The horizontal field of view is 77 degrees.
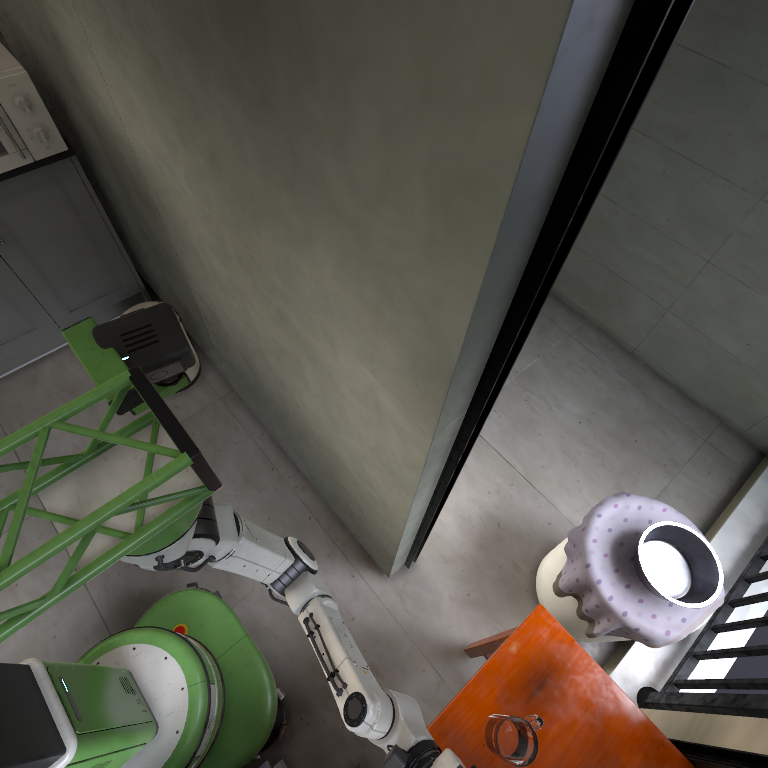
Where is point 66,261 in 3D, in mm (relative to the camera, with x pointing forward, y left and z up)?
(2020, 1324, 511)

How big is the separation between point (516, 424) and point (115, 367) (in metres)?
1.925

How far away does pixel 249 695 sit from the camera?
56.22 inches

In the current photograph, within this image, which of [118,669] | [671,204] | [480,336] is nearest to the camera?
[480,336]

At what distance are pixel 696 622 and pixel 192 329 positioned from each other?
7.158ft

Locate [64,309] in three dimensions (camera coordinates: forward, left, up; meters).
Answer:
(2.151, 1.419, 0.331)

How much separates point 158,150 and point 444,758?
1.305 meters

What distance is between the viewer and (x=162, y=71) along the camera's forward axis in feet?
2.758

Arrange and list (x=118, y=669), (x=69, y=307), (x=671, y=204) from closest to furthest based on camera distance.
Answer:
(x=118, y=669)
(x=671, y=204)
(x=69, y=307)

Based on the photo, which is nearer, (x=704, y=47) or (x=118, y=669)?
(x=118, y=669)

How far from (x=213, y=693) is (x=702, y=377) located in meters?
2.339

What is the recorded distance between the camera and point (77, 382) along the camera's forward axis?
224.8cm

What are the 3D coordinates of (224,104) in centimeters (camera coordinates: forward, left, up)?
(72.6, 23.9, 41.9)

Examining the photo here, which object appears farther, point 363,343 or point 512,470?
point 512,470

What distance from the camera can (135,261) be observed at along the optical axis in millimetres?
2494

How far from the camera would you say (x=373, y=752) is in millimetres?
1580

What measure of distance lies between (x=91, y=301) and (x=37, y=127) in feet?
2.708

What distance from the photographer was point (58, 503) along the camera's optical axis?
547 millimetres

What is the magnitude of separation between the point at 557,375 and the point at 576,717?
1.650 meters

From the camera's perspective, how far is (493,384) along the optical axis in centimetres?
72.9

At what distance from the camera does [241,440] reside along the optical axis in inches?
84.11

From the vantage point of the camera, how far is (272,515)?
77.54 inches

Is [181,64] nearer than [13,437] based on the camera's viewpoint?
No
